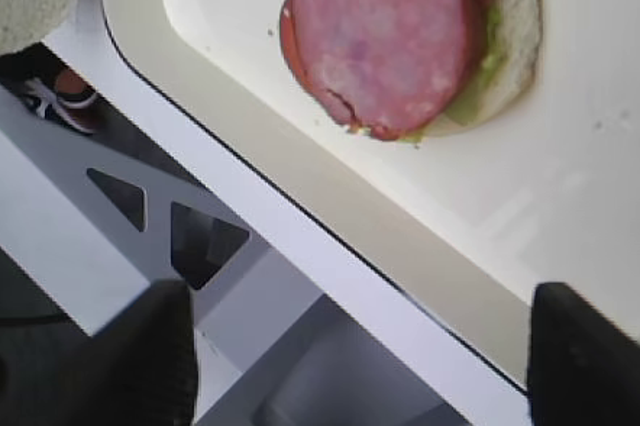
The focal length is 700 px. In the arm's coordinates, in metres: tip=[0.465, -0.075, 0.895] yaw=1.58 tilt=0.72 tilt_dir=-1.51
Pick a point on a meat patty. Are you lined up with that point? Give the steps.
Meat patty: at (384, 13)
Where the gripper would land if it went straight down: (629, 137)
Offset right in the picture ≈ -0.057 m
Offset up in the picture ≈ 0.034 m
Picture right, in the arm's axes = (cos(yaw), sin(yaw)) = (cos(1.58), sin(1.58)) = (-0.009, 1.000)
Picture up, in the arm's axes = (-sin(yaw), cos(yaw)) = (-1.000, -0.009)
Move = offset right · picture right + offset up · picture up = -0.057 · (-0.009, 1.000) + 0.034 · (-1.000, -0.009) = (-0.033, -0.057) m
Goal = tip + move = (0.465, -0.075) + (-0.033, -0.057) = (0.432, -0.132) m
Length of the move = √((-0.033)² + (-0.057)²) = 0.066 m
Lined up (within 0.02 m)? 0.066 ≥ 0.02, so no
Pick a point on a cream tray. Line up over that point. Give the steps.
Cream tray: at (591, 164)
Where the gripper would land if it went straight down: (629, 137)
Offset right in the picture ≈ -0.009 m
Offset up in the picture ≈ -0.011 m
Picture right, in the arm's axes = (cos(yaw), sin(yaw)) = (cos(1.58), sin(1.58)) = (-0.009, 1.000)
Picture up, in the arm's axes = (-sin(yaw), cos(yaw)) = (-1.000, -0.009)
Move = offset right · picture right + offset up · picture up = -0.009 · (-0.009, 1.000) + (-0.011) · (-1.000, -0.009) = (0.011, -0.009) m
Goal = tip + move = (0.465, -0.075) + (0.011, -0.009) = (0.476, -0.084) m
Length of the move = √(0.011² + (-0.009)²) = 0.014 m
Lined up already (within 0.02 m)? 0.014 < 0.02, so yes
